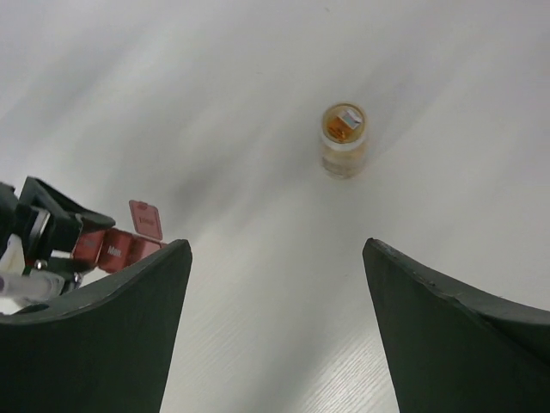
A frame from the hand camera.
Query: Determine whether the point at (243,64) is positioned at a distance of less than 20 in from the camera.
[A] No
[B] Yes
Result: B
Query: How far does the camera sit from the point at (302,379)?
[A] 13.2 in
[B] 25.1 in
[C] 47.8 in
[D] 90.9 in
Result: A
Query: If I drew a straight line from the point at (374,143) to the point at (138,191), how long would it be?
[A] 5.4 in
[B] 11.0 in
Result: B
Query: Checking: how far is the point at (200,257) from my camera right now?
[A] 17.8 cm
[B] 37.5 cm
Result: B
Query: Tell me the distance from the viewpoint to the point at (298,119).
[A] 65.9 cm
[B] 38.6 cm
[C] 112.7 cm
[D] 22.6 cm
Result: B
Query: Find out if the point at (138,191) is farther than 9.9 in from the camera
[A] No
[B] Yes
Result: B
